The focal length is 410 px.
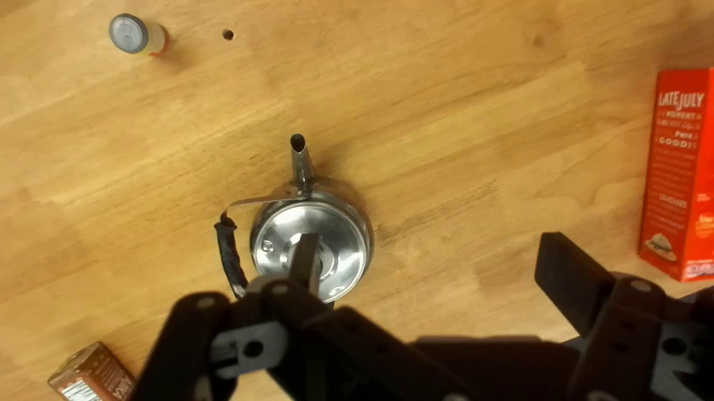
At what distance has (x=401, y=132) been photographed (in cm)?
39.7

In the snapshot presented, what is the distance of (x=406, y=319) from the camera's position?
460 millimetres

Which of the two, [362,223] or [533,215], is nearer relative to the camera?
[362,223]

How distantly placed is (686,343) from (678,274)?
35.9 centimetres

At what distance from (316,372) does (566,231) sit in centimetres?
41.3

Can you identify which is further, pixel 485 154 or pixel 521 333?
pixel 521 333

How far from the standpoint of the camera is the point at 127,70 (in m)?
0.368

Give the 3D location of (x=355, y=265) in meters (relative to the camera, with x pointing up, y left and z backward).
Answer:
(-0.053, 0.003, -0.344)

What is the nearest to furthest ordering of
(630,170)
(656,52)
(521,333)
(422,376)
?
(422,376) → (656,52) → (630,170) → (521,333)

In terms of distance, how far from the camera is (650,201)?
418mm

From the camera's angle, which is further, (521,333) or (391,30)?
(521,333)

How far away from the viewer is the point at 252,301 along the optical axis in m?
0.115

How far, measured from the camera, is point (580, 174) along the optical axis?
41.8 centimetres

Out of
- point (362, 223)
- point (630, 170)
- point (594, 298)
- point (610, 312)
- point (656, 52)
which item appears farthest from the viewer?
point (630, 170)

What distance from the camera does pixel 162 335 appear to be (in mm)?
94

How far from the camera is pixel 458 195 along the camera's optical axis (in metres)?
0.419

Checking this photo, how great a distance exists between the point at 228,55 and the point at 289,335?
33.0 cm

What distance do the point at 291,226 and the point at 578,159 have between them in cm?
29.5

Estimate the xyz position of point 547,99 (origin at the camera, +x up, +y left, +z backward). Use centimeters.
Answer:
(10.0, -18.2, -39.4)

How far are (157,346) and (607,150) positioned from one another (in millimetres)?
445

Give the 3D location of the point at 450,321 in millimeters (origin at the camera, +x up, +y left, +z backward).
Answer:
(-134, -105, -463)

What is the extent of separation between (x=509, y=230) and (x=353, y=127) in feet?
0.649

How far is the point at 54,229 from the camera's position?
0.408 metres
